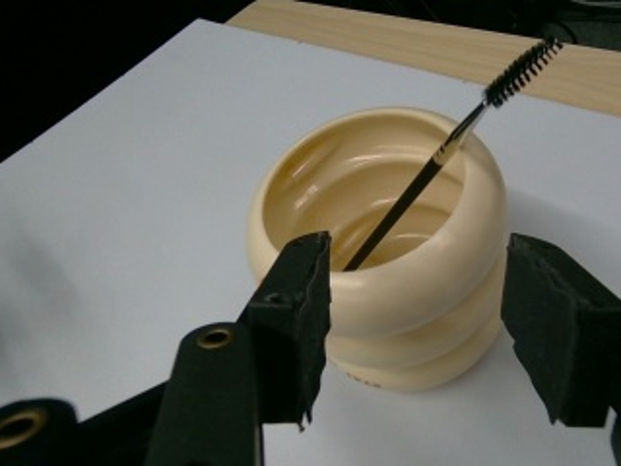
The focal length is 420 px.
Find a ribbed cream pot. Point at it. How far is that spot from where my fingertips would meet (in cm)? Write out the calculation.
Where the fingertips would meet: at (409, 257), depth: about 11.2 cm
Ribbed cream pot: at (392, 280), depth: about 13.9 cm
Forward = object depth - fingertip depth = 13.9 - 11.2 = 2.7 cm
Right of the fingertips: about -0.3 cm
Down from the fingertips: about 0.9 cm
Straight-line distance = sqrt(forward^2 + right^2 + down^2) = sqrt(2.7^2 + (-0.3)^2 + 0.9^2) = 2.9 cm
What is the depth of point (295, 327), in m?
0.070
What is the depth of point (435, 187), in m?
0.200
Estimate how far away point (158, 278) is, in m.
0.296
